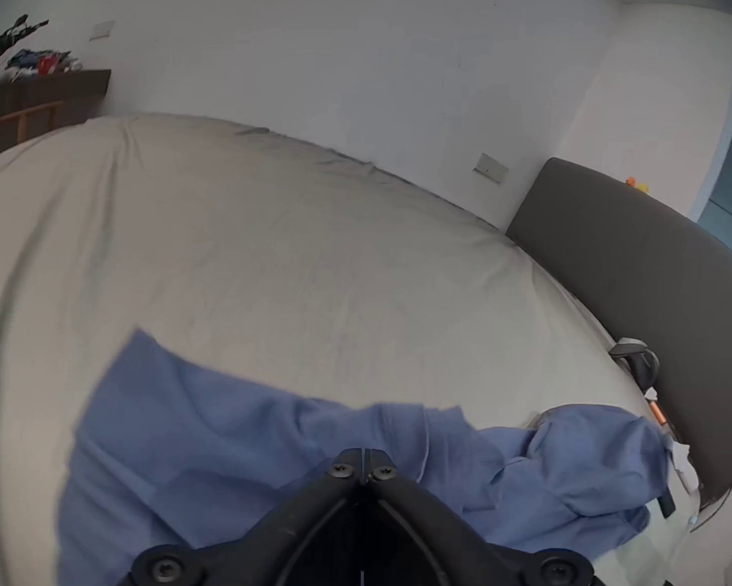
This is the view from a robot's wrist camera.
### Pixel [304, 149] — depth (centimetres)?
approximately 96.5 centimetres

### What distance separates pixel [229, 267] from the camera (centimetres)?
approximately 24.7 centimetres

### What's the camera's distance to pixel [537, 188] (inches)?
approximately 48.6 inches

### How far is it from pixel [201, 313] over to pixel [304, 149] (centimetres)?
approximately 95.3 centimetres

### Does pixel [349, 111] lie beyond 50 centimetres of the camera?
yes

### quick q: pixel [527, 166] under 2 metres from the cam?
yes

